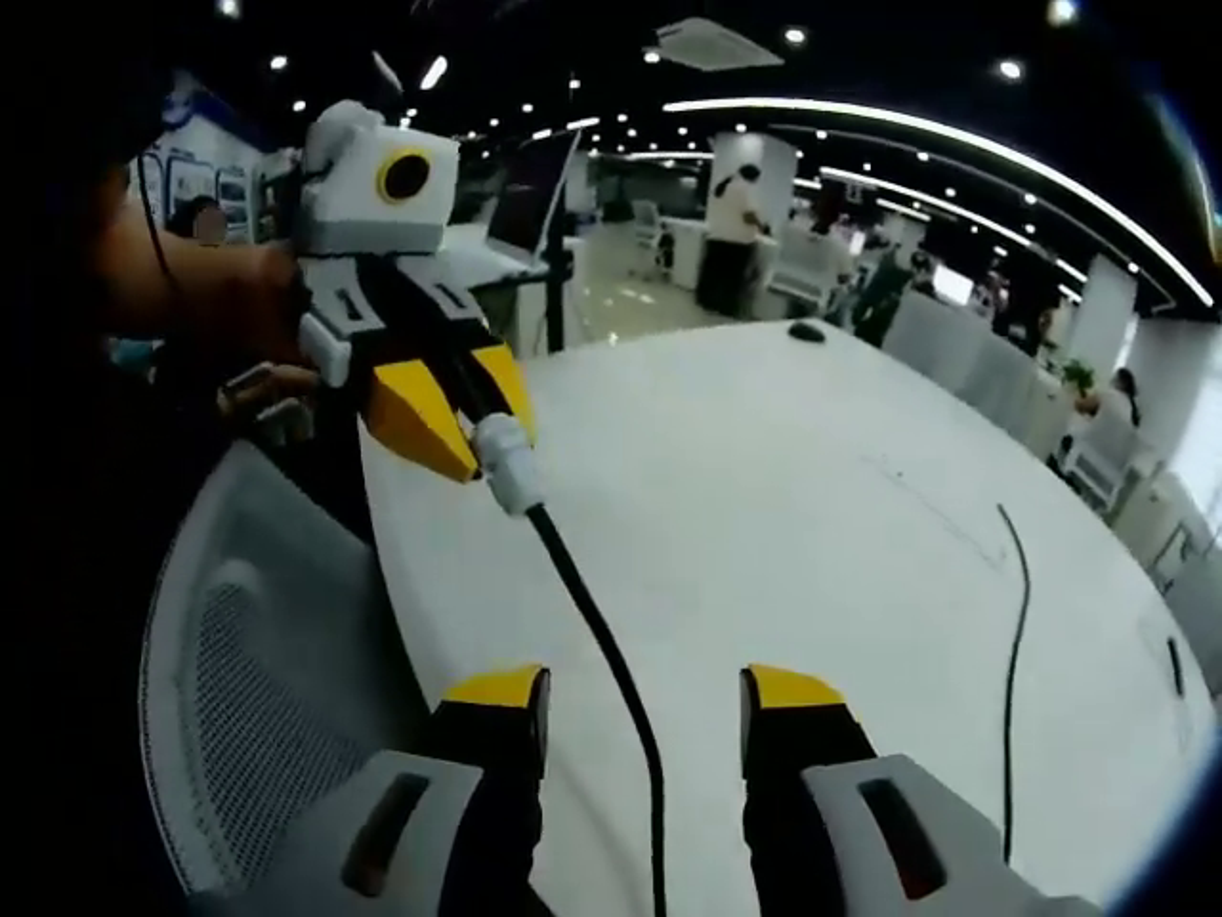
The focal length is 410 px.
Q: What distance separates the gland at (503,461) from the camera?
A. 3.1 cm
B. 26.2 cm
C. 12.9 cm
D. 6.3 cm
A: C
